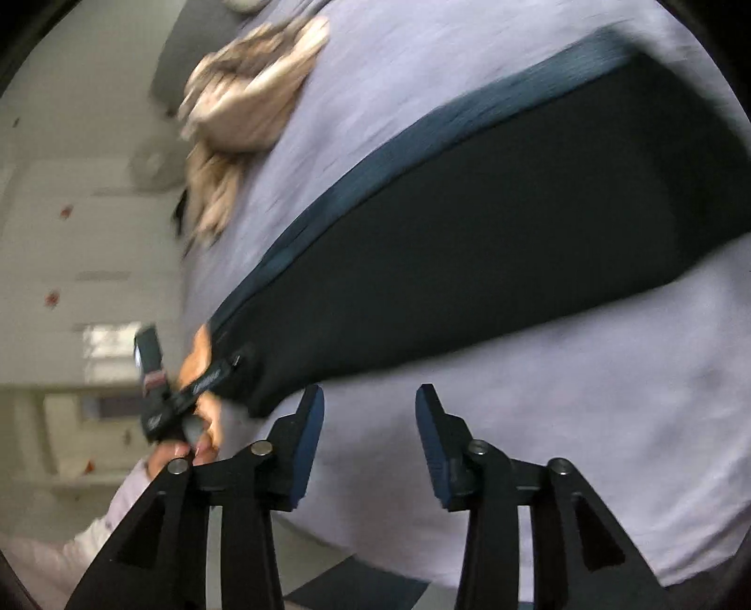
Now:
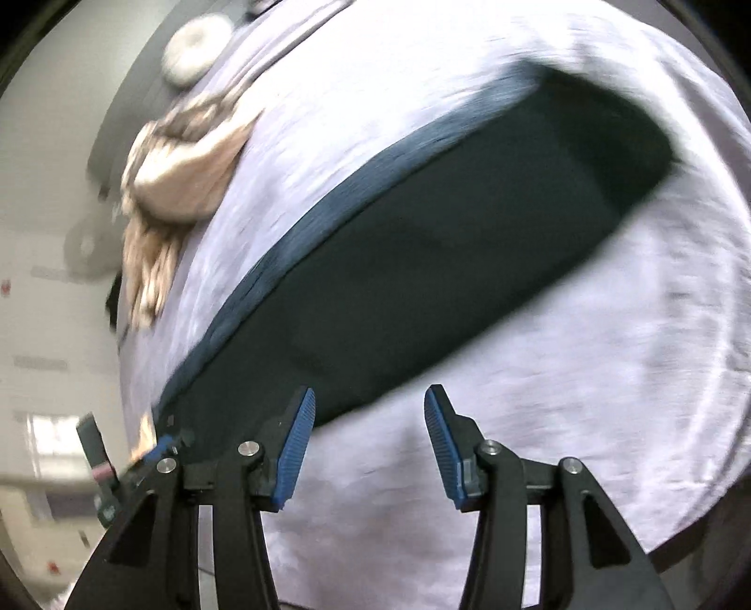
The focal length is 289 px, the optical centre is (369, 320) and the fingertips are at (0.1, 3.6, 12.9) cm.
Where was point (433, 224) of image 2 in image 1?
[476, 204]
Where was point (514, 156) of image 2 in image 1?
[581, 141]
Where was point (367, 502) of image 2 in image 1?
[378, 459]
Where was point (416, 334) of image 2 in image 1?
[435, 318]
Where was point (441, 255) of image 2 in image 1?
[477, 241]
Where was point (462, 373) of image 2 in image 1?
[471, 370]
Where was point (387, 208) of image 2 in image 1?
[435, 175]
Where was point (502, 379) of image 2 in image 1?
[507, 389]
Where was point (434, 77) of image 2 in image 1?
[506, 27]
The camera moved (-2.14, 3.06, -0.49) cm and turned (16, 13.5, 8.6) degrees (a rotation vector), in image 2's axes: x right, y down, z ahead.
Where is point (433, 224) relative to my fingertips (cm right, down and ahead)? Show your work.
In image 1: (476, 204)
Lens distortion: too large to triangulate
Estimated depth ≈ 15.8 cm
Right of the camera ≈ 3.7 cm
Down from the camera ≈ -5.5 cm
From the fingertips = (right, down, depth) − fingertips = (3.7, -5.5, 15.8) − (0.1, 3.6, 12.9) = (3.6, -9.1, 2.9) cm
Between the fingers? no
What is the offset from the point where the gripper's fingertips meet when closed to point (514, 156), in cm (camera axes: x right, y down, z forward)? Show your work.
In image 1: (581, 141)
Lens distortion: too large to triangulate
Estimated depth ≈ 13.2 cm
Right of the camera ≈ 8.4 cm
Down from the camera ≈ -9.5 cm
From the fingertips = (right, down, depth) − fingertips = (8.4, -9.5, 13.2) − (0.1, 3.6, 12.9) = (8.3, -13.1, 0.3) cm
Between the fingers? no
